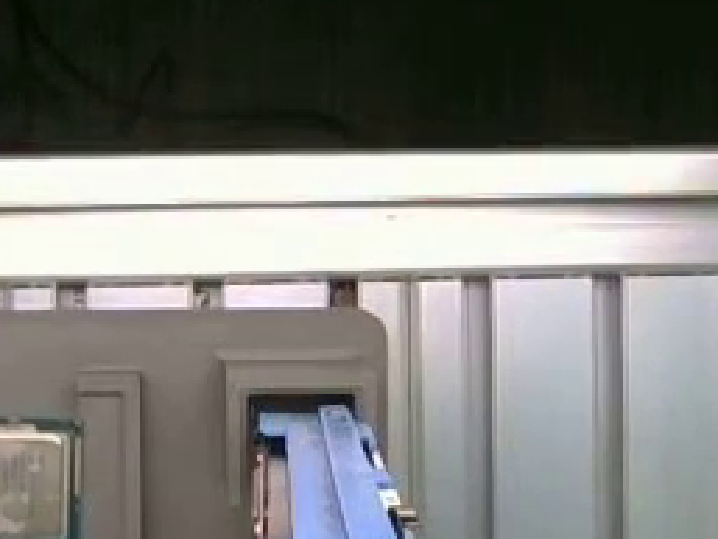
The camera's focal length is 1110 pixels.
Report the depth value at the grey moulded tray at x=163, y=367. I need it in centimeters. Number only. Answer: 31.2
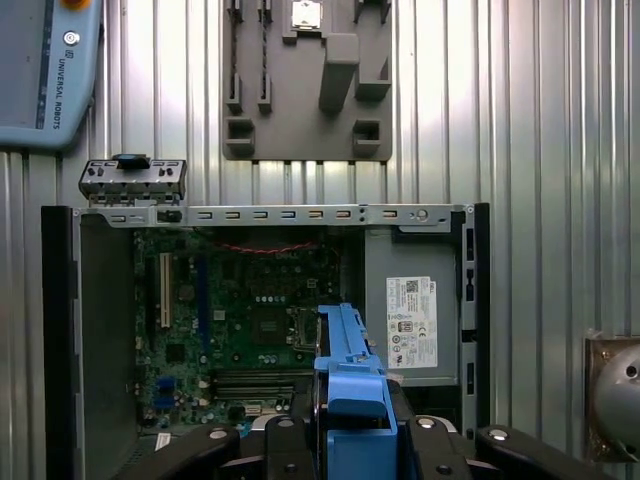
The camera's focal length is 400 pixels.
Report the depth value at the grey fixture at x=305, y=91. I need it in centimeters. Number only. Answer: 47.8
